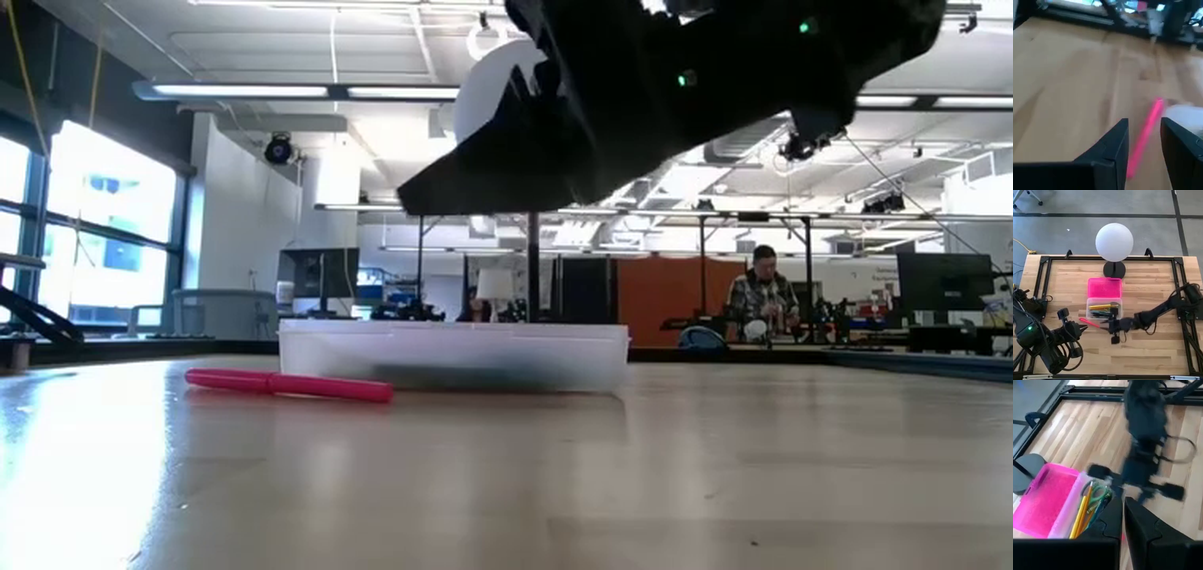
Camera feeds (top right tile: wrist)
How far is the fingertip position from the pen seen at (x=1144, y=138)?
117 mm
